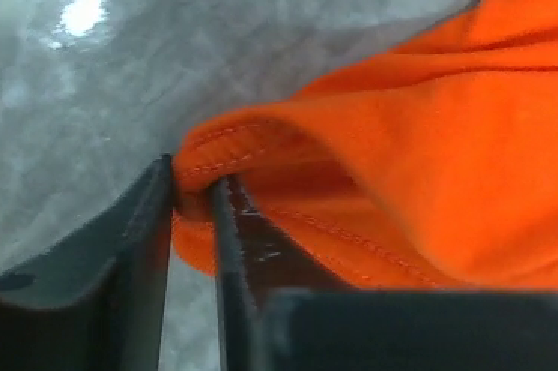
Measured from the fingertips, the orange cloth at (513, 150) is 8 cm away.
